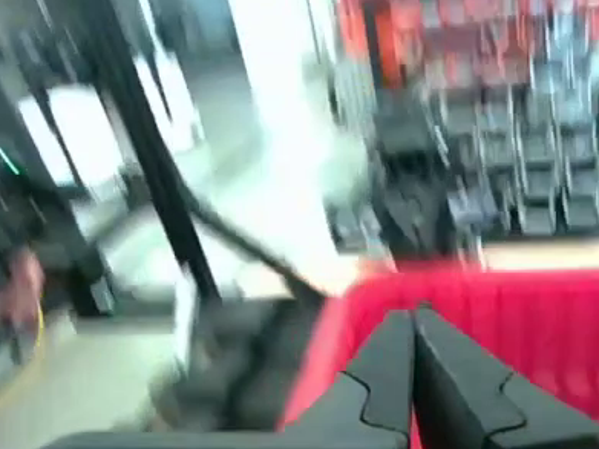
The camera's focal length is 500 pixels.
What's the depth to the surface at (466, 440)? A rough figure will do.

0.06m.

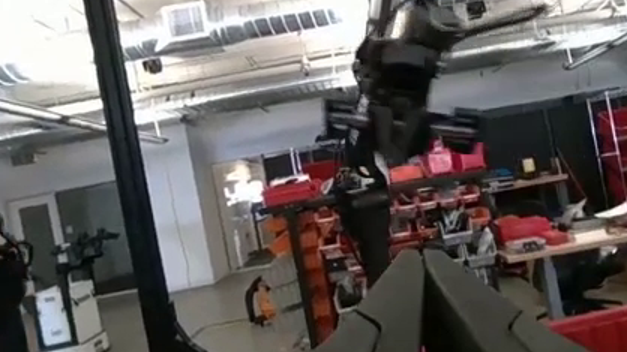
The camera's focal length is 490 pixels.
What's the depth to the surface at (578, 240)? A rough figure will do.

2.15m.

